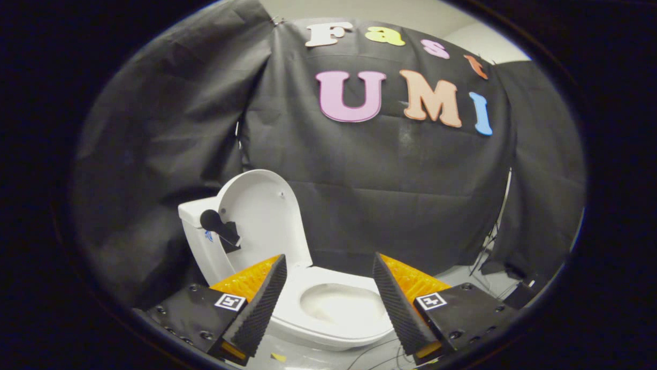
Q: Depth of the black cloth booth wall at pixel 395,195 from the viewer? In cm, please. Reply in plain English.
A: Seen from the camera, the black cloth booth wall at pixel 395,195 lies at a depth of 73.5 centimetres.
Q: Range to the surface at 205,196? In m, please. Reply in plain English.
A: In camera coordinates, the surface at 205,196 has a depth of 0.561 metres.
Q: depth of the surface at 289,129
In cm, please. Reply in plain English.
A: The distance between the lens and the surface at 289,129 is 72.8 centimetres.
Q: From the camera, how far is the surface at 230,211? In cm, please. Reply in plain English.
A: The surface at 230,211 lies at roughly 37.8 centimetres from the camera.
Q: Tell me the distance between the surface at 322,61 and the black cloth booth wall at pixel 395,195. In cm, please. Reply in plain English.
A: The actual distance between the surface at 322,61 and the black cloth booth wall at pixel 395,195 is close to 83.1 centimetres.
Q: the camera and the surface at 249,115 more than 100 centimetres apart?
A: No.
